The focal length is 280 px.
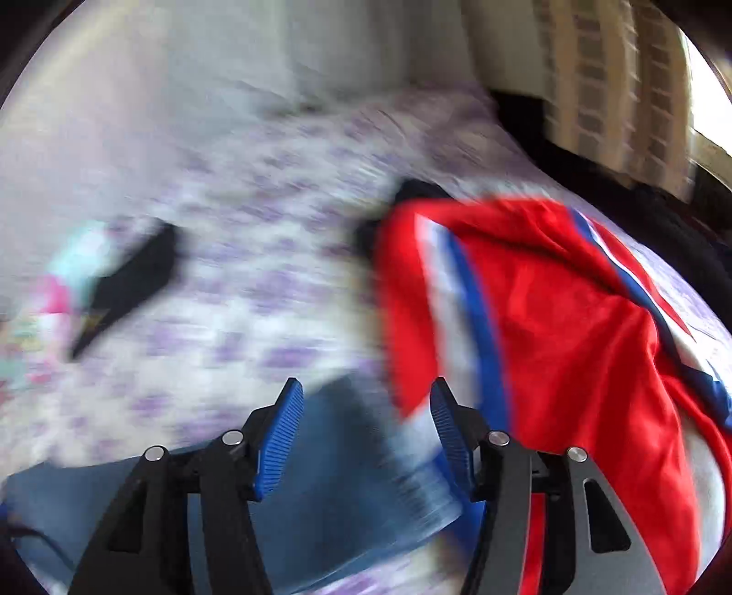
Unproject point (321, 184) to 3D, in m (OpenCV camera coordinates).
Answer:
(-0.074, -0.203, 0.418)

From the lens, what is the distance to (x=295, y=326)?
0.247m

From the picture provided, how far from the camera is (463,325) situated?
181 mm

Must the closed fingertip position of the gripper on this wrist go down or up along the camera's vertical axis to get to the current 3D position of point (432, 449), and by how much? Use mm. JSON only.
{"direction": "down", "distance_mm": 46}

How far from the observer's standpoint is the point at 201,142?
1.433 feet

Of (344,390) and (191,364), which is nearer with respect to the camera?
(344,390)

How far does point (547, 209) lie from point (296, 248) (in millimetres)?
277

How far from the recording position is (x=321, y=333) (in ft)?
0.776

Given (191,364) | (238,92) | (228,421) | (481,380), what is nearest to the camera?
(481,380)

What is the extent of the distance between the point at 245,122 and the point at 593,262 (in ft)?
2.028

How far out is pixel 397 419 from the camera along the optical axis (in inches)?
6.68

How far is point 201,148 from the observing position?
17.38 inches

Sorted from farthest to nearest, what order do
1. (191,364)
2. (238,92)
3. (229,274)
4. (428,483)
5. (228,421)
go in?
(238,92), (229,274), (191,364), (228,421), (428,483)

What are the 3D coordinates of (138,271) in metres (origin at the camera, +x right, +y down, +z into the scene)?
(-0.347, -0.060, 0.317)

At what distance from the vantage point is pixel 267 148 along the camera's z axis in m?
0.436

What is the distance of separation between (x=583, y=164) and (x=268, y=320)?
53.2 centimetres

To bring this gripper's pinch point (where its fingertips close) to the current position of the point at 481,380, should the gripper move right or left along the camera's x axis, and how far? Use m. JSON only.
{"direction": "right", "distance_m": 0.068}

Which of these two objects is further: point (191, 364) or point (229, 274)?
point (229, 274)

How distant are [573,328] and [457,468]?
12.9 centimetres

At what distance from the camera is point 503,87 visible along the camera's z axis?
1.485ft

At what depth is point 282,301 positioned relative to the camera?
0.888ft

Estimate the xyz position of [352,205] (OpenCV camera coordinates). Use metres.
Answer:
(-0.022, -0.151, 0.386)

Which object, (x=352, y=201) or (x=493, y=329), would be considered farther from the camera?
(x=352, y=201)

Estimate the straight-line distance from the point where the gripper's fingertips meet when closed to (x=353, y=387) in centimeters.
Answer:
6.7

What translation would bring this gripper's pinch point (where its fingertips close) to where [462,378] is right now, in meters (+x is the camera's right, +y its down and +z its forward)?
(0.058, 0.006, 0.037)

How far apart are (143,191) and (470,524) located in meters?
0.806

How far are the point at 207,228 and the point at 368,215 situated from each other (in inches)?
10.96
